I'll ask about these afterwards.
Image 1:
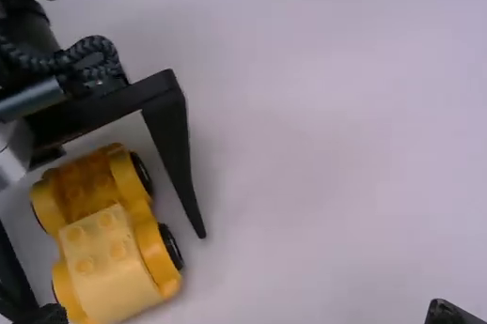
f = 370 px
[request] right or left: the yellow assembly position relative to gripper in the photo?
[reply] left
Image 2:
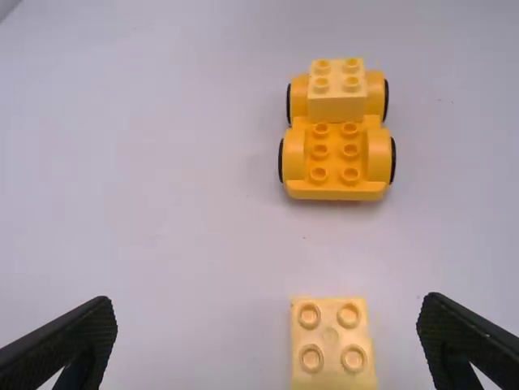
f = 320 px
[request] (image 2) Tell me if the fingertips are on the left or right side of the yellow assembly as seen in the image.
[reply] left
